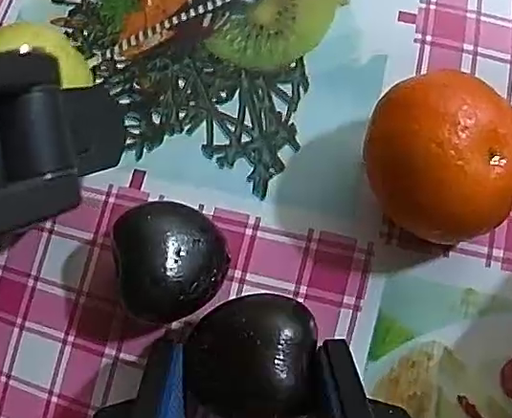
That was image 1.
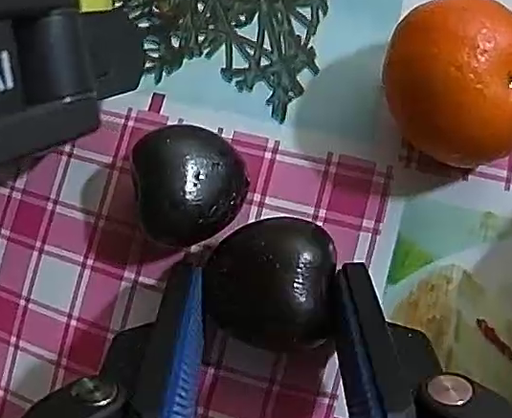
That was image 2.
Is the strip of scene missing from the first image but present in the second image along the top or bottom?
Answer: bottom
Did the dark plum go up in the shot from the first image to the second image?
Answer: yes
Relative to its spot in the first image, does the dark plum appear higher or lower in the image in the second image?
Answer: higher
